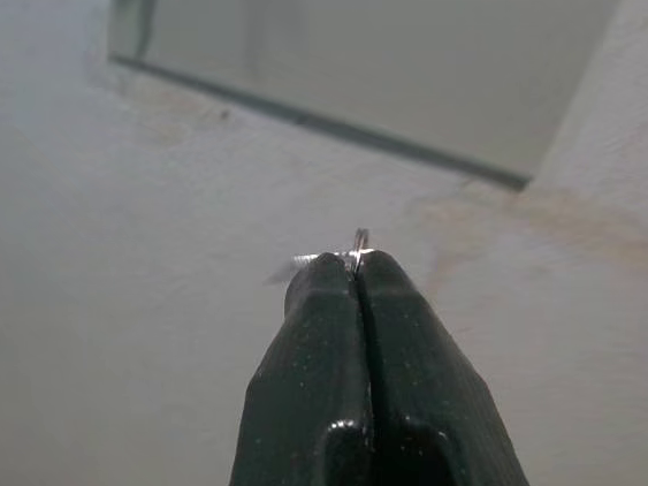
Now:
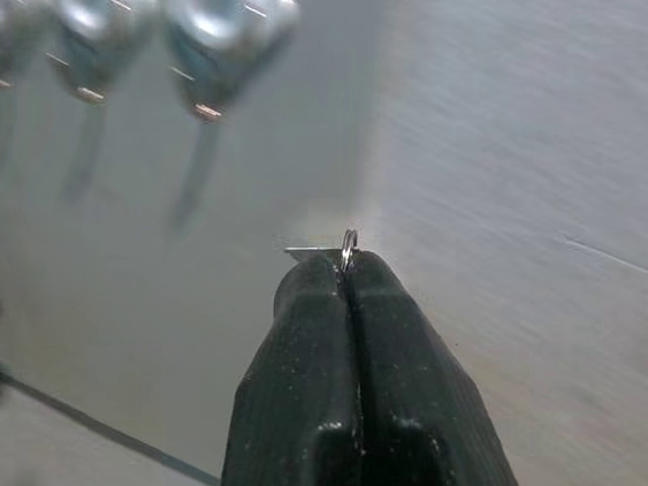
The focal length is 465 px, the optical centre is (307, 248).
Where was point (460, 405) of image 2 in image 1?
on the gripper
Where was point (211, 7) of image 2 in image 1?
out of view
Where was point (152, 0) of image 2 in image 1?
out of view
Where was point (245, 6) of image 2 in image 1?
out of view
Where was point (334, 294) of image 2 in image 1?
on the gripper
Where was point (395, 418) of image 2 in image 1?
on the gripper
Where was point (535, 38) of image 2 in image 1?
out of view
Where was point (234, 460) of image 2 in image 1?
on the gripper
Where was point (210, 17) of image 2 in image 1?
out of view
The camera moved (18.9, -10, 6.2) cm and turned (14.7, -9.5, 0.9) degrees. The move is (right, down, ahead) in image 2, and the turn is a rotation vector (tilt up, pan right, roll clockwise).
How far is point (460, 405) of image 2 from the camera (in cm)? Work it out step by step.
In image 1: it moves with the camera, so can't triangulate
Estimated depth ≈ 5.8 cm
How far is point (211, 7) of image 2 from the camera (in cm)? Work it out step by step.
In image 1: out of view, so can't triangulate
Estimated depth ≈ 16.1 cm
